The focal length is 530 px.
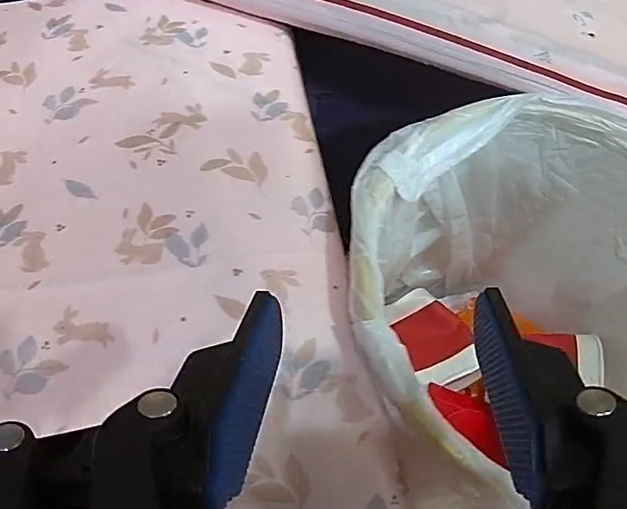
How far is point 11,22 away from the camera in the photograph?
312 mm

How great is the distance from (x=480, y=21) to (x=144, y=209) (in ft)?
0.787

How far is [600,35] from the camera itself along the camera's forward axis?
33.3cm

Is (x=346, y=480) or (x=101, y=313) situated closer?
(x=346, y=480)

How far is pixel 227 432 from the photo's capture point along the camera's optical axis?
0.281ft

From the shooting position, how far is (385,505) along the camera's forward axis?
205mm

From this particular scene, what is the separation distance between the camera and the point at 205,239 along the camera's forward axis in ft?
0.836

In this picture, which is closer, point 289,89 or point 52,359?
point 52,359

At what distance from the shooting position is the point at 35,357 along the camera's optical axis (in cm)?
21.6

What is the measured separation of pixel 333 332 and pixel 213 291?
0.189 feet

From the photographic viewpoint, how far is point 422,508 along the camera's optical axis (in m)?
0.225

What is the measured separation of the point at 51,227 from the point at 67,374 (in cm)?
7.6

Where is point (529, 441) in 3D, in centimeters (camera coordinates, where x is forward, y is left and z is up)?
(7.9, -3.4, -3.2)

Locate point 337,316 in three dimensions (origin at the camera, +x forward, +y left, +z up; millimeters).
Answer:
(245, -11, -29)

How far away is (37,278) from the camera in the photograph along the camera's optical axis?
23.4cm

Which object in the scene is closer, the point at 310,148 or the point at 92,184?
the point at 92,184

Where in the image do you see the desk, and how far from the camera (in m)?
(71, 155), 0.269 m

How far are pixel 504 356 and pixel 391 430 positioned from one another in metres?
0.136
